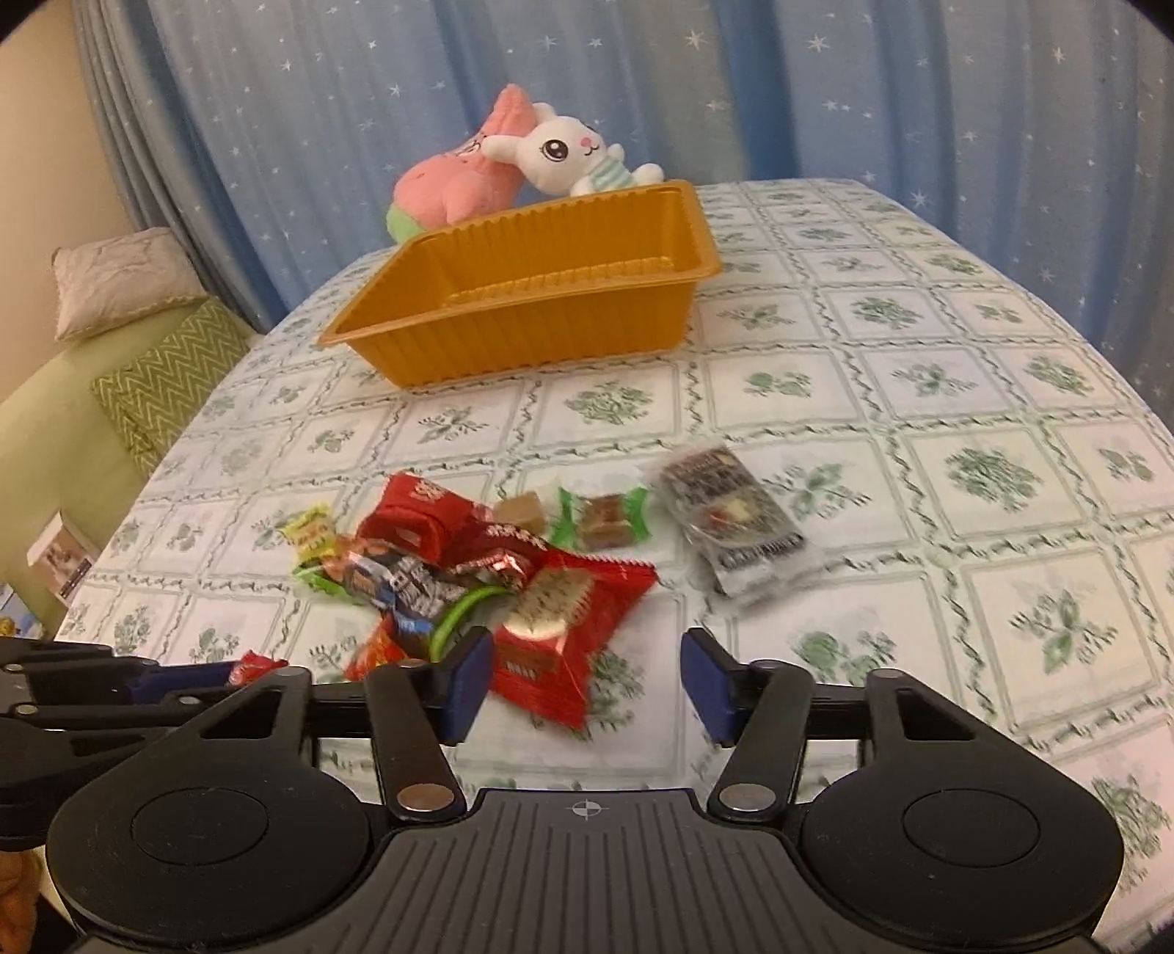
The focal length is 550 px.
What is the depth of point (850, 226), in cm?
46.6
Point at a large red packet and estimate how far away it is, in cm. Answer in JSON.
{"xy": [564, 617], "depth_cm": 18.1}
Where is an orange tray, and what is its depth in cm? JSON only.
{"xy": [585, 286], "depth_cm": 29.9}
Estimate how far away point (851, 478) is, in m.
0.236
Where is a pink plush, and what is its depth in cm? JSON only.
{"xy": [454, 187], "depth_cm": 49.4}
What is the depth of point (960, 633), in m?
0.168
